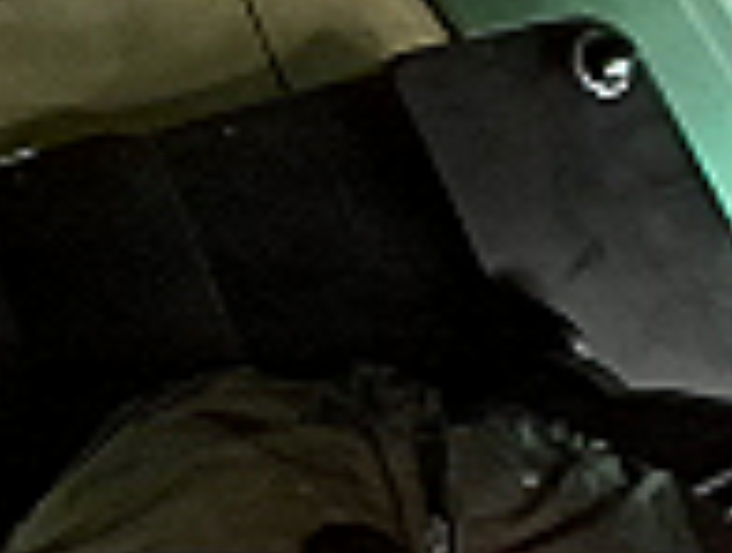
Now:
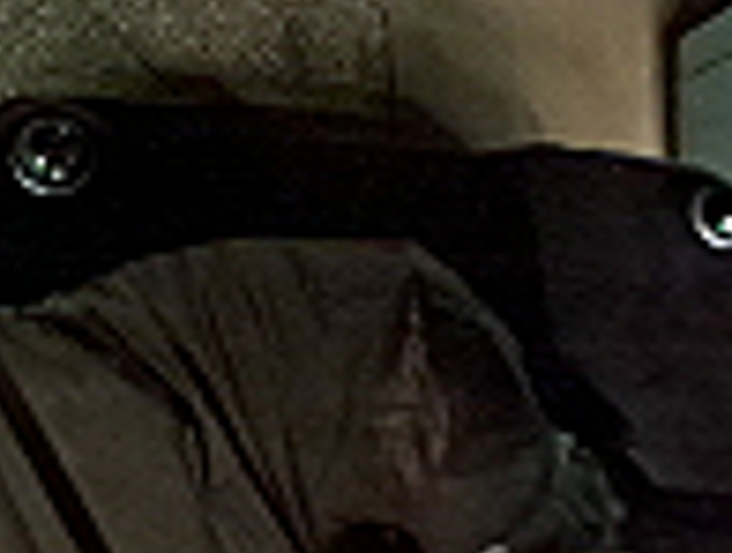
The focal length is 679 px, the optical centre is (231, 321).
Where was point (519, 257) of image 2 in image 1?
[420, 183]
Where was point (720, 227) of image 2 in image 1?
[607, 74]
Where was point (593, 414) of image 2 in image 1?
[539, 324]
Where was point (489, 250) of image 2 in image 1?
[388, 187]
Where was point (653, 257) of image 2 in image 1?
[551, 128]
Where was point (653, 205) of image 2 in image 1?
[535, 74]
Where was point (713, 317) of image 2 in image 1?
[624, 167]
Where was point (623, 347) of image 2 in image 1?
[548, 234]
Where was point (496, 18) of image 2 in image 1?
out of view
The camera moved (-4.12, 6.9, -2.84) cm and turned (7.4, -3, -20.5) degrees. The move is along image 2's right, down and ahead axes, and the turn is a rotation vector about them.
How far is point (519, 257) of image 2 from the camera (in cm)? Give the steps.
In image 1: (420, 183)
Lens distortion: small
Corrected for the turn = (420, 183) rotated by (-7.4, 3, 20.5) degrees = (477, 350)
Disparity in y = 350 - 257 = 93 px
Pixels from centre = 350 - 321 = 29 px
Depth = (focal length * move down - pixels from centre * move ahead) / disparity = (679 * 6.9 - 29 * (-2.84)) / 93 = (4685.1 - (-82.36)) / 93 = 4767.46 / 93 = 51.3 cm
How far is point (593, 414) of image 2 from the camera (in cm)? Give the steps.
In image 1: (539, 324)
Lens distortion: small
Corrected for the turn = (539, 324) rotated by (-7.4, 3, 20.5) degrees = (551, 531)
Disparity in y = 531 - 414 = 117 px
Pixels from centre = 531 - 321 = 210 px
Depth = (focal length * move down - pixels from centre * move ahead) / disparity = (679 * 6.9 - 210 * (-2.84)) / 117 = (4685.1 - (-596.4)) / 117 = 5281.5 / 117 = 45.1 cm
